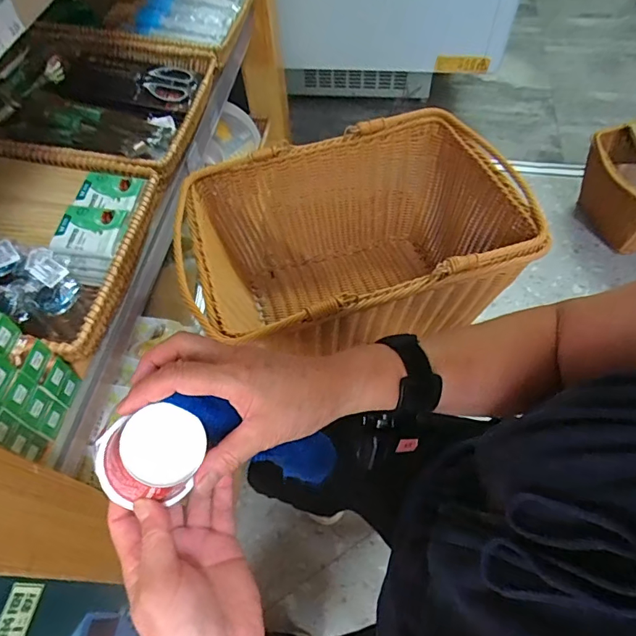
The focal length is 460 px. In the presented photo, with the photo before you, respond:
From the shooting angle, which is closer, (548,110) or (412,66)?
(412,66)

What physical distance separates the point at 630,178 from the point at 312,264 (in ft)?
3.54

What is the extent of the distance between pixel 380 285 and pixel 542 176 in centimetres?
112.4

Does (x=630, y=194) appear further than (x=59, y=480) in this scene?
Yes

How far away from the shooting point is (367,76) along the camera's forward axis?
2.02 m

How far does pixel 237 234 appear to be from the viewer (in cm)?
82.9

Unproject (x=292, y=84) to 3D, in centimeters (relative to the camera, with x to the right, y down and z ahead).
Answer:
(-11.8, -107.6, 209.6)

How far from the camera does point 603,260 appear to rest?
55.85 inches

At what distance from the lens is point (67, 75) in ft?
3.32

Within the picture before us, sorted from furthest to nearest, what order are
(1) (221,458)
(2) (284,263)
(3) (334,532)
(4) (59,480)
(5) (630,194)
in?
(5) (630,194)
(3) (334,532)
(2) (284,263)
(4) (59,480)
(1) (221,458)

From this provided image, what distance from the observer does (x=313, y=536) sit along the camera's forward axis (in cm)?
103.6

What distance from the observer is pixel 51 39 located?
971 mm

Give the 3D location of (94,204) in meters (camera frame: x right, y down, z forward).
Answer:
(-0.349, -0.177, 0.709)

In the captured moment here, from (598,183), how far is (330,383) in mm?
1516

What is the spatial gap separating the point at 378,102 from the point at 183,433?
7.361 feet

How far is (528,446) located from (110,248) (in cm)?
60.5

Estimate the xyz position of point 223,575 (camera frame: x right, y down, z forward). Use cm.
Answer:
(-6.0, 16.5, 29.1)

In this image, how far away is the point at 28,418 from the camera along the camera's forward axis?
539 millimetres

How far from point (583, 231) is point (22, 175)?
1565 mm

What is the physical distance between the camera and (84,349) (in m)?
0.59

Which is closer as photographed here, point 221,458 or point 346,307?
point 221,458

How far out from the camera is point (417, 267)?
35.90 inches

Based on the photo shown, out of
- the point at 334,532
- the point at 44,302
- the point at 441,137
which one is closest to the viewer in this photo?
the point at 44,302
